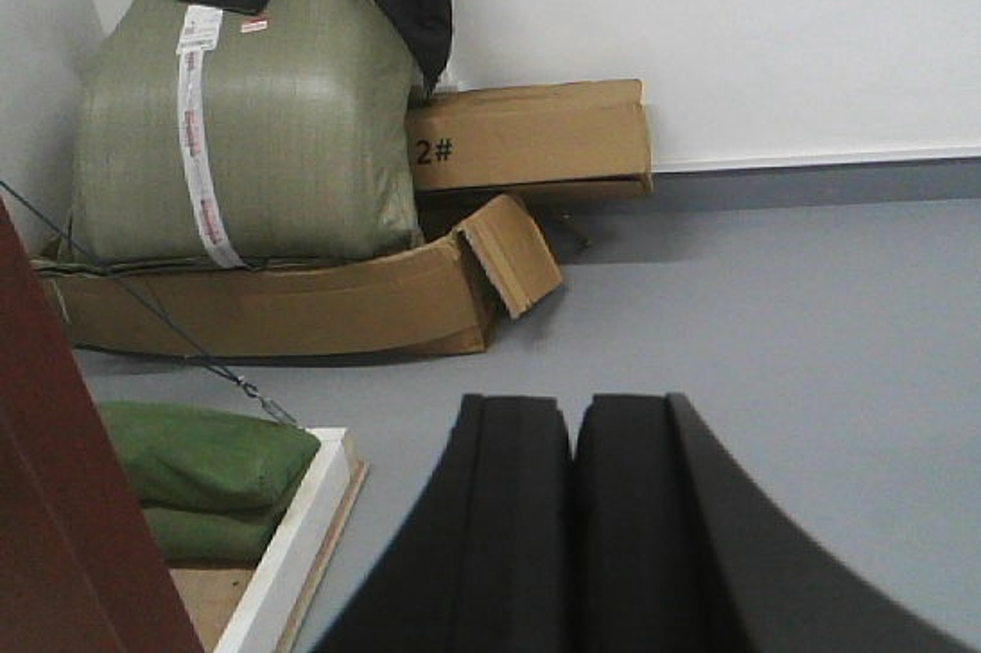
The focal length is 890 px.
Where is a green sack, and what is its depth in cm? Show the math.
Position in the image: (189, 458)
Endpoints: (199, 509), (210, 409)
Span in the image = √((210 - 199)² + (509 - 409)²) = 101 px
Real span ≈ 15.2 cm
Depth = focal length · real span / span in the image = 890 · 15.2 / 101 = 133.9 cm
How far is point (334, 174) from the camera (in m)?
1.55
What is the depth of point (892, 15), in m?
1.87
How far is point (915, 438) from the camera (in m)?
1.39
